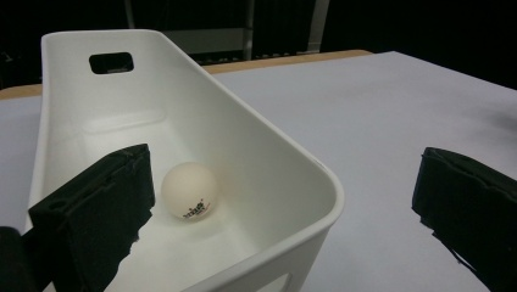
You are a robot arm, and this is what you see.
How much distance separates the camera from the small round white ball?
7.0 inches
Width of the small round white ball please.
1.5 inches
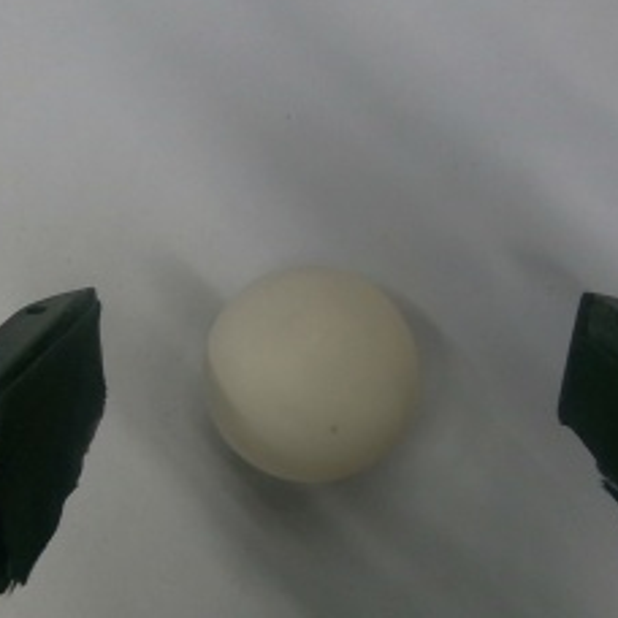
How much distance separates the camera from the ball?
3.8 inches
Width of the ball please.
1.5 inches
